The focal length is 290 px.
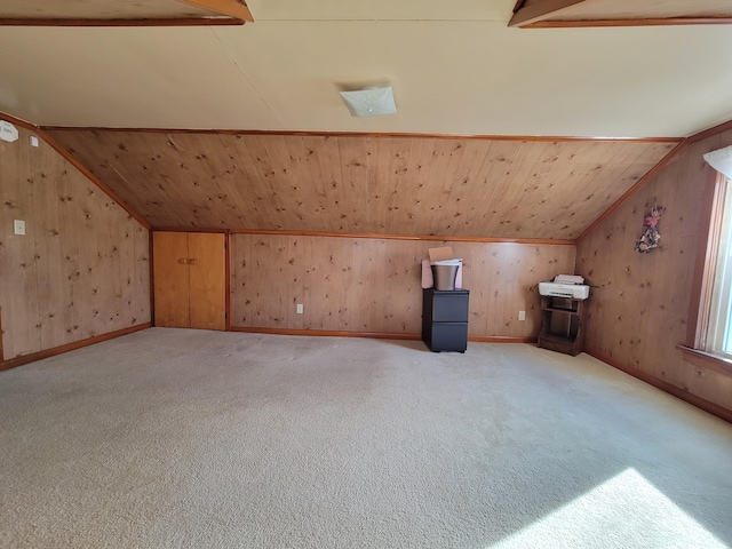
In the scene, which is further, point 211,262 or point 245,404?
point 211,262

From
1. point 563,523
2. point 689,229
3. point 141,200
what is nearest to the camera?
point 563,523

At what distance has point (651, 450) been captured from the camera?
1625 mm

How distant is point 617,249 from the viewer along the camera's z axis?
2.95 m

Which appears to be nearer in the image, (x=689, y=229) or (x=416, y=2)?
(x=416, y=2)

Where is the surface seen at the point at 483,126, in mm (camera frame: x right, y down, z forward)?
(903, -1141, 2254)

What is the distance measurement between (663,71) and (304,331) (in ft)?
12.2

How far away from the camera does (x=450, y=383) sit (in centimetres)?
242

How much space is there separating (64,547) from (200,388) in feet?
4.06

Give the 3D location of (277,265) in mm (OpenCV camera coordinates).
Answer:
(-1142, -111, 3770)

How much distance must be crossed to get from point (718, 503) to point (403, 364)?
195 cm

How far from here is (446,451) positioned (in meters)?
1.57

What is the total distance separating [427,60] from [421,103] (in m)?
0.42

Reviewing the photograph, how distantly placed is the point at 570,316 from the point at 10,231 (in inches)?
217

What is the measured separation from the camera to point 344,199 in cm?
315

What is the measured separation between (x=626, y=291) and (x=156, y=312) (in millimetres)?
5450

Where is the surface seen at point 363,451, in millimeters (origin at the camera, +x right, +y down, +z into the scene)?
(-15, 937, 1552)

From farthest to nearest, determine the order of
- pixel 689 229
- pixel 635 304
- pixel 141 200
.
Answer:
pixel 141 200 → pixel 635 304 → pixel 689 229

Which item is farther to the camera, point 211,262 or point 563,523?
point 211,262

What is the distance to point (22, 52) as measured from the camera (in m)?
1.58

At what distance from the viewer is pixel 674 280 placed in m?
2.37

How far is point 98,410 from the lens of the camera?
6.16 feet

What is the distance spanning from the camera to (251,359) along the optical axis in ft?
9.34
